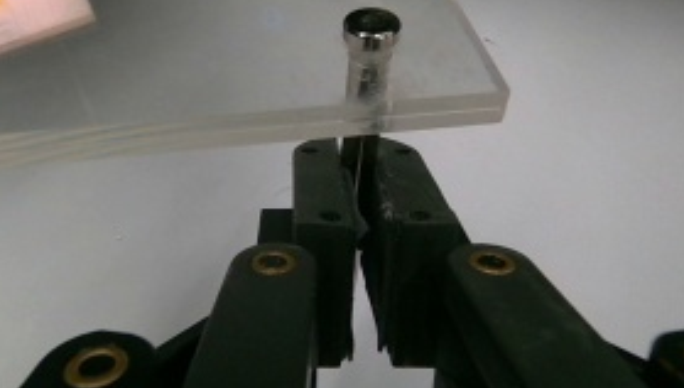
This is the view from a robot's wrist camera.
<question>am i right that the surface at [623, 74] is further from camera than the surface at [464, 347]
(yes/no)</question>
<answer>Yes.</answer>
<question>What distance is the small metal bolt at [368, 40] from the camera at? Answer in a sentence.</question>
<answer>The camera is separated from the small metal bolt at [368, 40] by 9 cm.</answer>
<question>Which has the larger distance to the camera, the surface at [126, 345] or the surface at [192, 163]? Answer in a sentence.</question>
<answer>Depth comparison of the surface at [126, 345] and the surface at [192, 163]: the farther is the surface at [192, 163].</answer>
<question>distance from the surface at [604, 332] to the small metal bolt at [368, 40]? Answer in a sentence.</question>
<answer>The small metal bolt at [368, 40] lies at a distance from the surface at [604, 332] of about 11 cm.</answer>
